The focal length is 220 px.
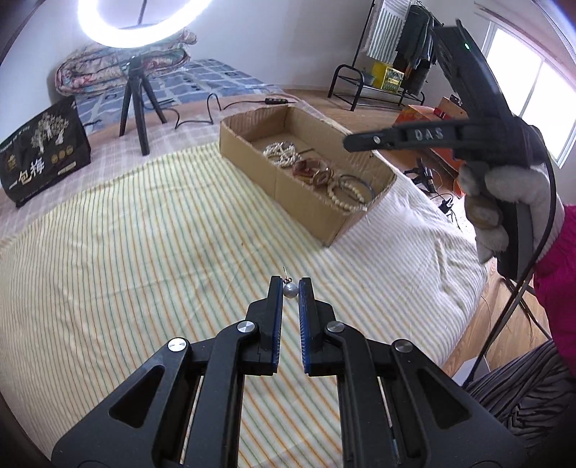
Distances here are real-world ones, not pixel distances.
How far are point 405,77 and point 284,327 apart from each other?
2692mm

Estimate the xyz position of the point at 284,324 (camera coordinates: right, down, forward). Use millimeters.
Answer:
(-4, 97, 207)

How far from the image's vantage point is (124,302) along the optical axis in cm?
17.6

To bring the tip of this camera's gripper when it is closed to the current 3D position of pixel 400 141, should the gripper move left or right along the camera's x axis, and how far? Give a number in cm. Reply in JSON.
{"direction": "right", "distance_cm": 8.0}

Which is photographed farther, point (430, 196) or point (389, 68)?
point (389, 68)

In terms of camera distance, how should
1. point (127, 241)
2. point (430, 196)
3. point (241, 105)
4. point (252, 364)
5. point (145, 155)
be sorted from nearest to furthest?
1. point (252, 364)
2. point (127, 241)
3. point (145, 155)
4. point (241, 105)
5. point (430, 196)

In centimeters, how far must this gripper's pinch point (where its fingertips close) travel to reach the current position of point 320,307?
4.0

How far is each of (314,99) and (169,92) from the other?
1.402m

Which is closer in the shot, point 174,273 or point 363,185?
point 174,273

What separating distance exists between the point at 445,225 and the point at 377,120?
168.5 cm

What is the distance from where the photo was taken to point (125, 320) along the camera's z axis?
16.6 cm

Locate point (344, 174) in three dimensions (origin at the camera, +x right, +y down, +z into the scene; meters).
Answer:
(0.099, -0.094, 0.378)

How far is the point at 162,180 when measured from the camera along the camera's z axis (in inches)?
11.60

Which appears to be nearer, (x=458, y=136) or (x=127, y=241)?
(x=458, y=136)

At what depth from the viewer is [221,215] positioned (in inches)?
10.78

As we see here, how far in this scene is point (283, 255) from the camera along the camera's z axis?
0.257 meters

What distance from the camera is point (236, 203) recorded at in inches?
11.44

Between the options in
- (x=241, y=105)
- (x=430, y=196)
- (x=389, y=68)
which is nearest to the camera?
(x=241, y=105)

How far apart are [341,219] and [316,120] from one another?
0.245 metres

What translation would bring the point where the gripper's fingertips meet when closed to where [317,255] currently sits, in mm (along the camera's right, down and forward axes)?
(35, -1, 135)

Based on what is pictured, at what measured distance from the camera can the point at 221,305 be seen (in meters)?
0.205

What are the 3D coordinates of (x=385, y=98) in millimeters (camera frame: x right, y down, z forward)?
(1237, -1657, 2304)

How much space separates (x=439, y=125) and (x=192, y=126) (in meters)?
0.465

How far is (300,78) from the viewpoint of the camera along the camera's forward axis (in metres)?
1.750

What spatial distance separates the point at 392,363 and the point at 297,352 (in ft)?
0.504

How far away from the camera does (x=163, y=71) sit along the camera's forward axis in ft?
2.531

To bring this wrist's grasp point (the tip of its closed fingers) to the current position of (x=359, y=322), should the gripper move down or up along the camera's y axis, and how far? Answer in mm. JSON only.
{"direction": "down", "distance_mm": 69}
